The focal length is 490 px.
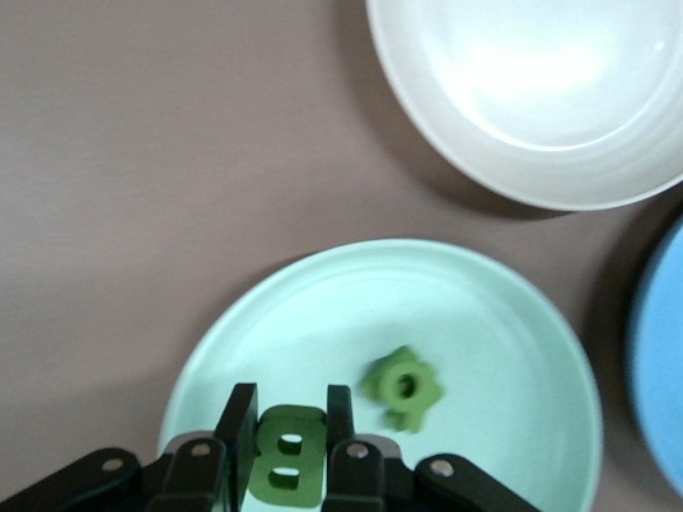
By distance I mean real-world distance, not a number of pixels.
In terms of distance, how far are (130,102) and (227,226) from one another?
0.069 m

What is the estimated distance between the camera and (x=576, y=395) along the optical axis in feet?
0.772

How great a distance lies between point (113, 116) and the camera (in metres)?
0.209

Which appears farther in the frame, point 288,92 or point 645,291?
point 645,291

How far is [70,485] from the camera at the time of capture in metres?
0.101

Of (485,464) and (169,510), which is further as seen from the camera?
(485,464)

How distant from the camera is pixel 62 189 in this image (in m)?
0.209

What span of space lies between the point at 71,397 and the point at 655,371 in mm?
285

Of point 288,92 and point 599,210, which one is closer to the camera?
point 288,92

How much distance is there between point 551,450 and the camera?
246mm

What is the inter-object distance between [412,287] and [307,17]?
132 mm

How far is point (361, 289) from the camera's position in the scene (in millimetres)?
226

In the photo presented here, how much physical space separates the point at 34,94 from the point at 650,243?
303mm

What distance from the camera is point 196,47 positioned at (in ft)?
0.695

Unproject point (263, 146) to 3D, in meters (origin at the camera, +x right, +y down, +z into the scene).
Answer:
(-0.035, -0.050, 0.221)

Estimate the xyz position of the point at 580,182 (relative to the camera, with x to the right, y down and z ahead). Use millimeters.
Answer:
(113, -35, 235)

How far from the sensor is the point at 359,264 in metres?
0.219

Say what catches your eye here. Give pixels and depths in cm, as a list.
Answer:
- green plate (483, 313): 23.4 cm
